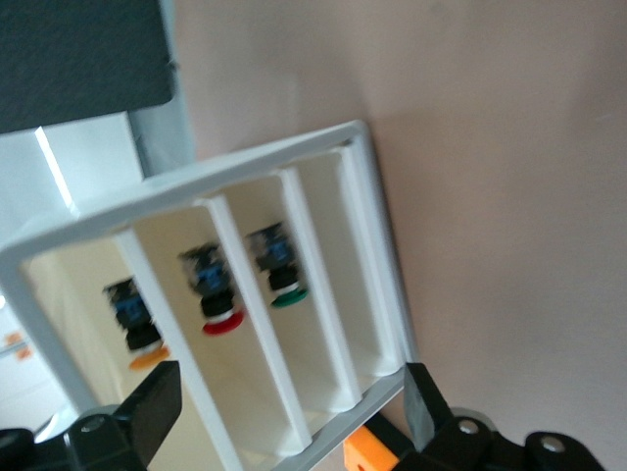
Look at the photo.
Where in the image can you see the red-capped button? (220, 314)
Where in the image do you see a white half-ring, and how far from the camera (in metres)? no white half-ring visible
